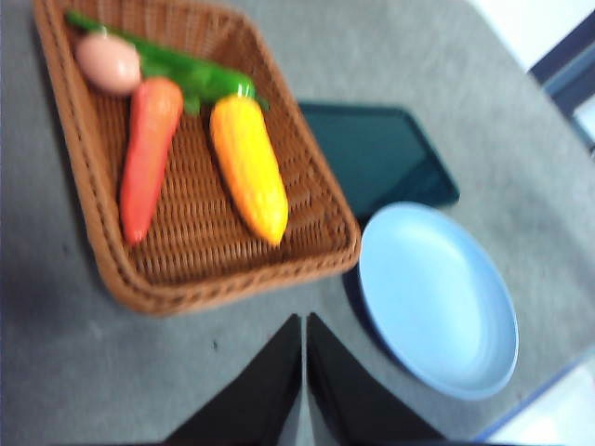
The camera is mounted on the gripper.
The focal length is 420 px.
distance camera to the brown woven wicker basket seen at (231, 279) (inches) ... 10.9
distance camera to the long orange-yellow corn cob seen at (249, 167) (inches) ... 13.8
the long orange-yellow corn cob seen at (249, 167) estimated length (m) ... 0.141
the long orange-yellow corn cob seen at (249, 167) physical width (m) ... 0.048
